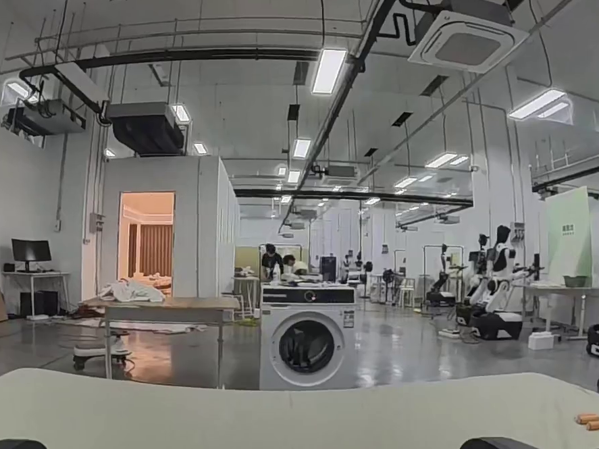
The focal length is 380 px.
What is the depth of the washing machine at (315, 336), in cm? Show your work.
Physical size ≈ 59.9 cm
Endpoints: (261, 336), (354, 336)
Apparent size = 354 - 261 = 93 px
Distance = focal length · physical size / apparent size = 380 · 59.9 / 93 = 244.8 cm
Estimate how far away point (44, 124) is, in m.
5.90
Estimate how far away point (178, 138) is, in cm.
709.0
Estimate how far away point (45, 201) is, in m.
6.51
